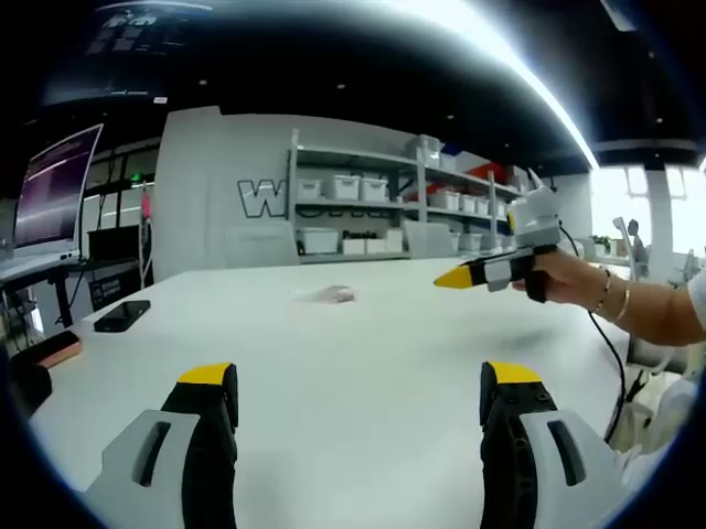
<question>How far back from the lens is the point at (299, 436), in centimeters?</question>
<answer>12.3 centimeters</answer>
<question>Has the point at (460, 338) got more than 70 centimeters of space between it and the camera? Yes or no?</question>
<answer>no</answer>
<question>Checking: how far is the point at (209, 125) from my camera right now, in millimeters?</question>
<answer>2415 millimeters</answer>
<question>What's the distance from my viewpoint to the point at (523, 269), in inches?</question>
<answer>9.2 inches</answer>
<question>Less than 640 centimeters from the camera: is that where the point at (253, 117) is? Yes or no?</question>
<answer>yes</answer>
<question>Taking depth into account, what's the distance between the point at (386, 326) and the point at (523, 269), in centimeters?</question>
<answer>21.0 centimeters</answer>
